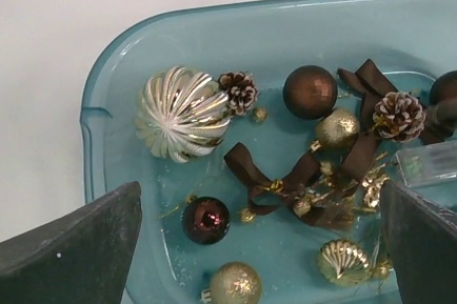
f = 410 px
The tray @ (240, 43) is, relative to the gripper in this image, on the left.
the on-screen vertical direction for getting the tray @ (240, 43) to the silver ribbed bauble is down
To line up with the silver ribbed bauble, the gripper should sidestep left.
